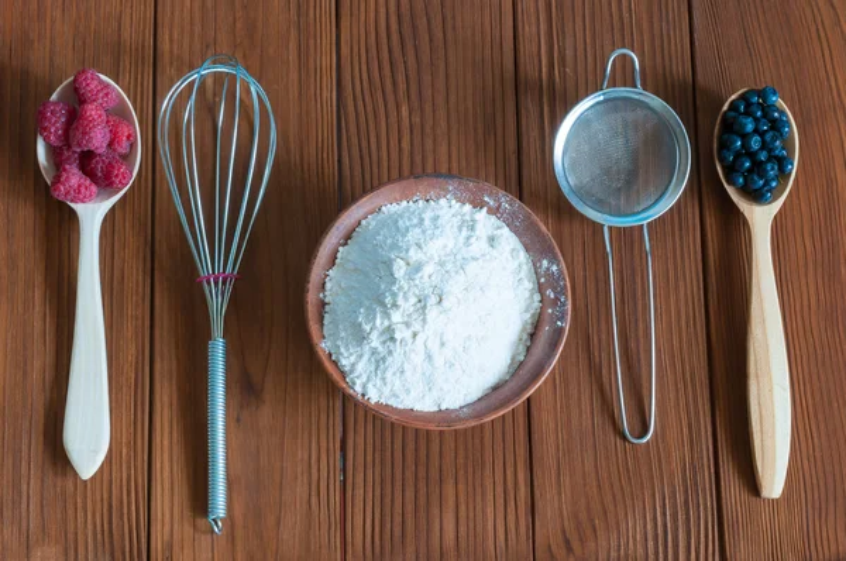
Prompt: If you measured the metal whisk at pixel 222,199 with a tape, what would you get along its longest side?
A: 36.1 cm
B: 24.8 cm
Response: B

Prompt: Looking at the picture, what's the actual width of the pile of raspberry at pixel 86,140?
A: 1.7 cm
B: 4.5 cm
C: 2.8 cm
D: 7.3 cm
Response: B

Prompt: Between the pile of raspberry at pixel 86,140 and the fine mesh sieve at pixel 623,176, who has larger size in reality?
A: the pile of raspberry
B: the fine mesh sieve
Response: B

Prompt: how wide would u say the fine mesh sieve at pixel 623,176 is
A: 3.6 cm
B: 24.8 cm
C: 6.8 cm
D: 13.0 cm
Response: C

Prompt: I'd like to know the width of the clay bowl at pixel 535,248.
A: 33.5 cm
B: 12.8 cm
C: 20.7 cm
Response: B

